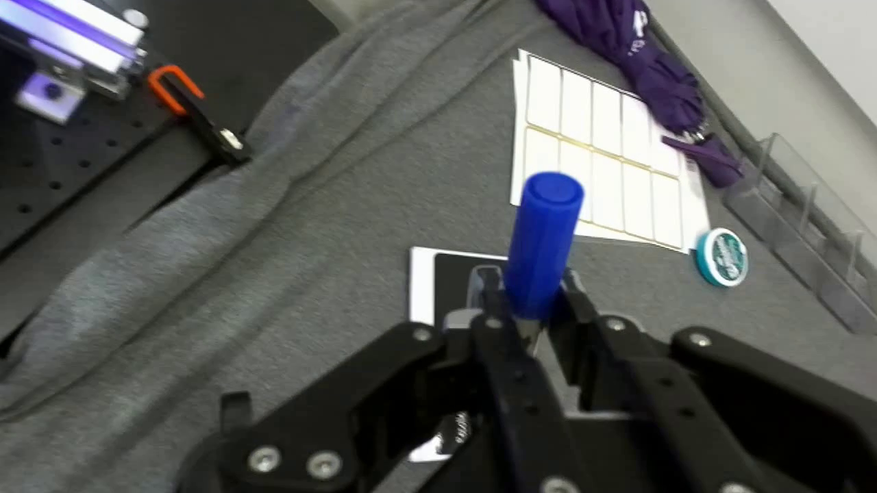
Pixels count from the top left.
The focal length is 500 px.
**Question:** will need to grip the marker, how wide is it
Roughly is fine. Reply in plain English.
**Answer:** For the marker, the width is 17 millimeters.

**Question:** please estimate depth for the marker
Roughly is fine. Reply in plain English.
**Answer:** Judging by eye, the marker is 139 millimeters from the camera.

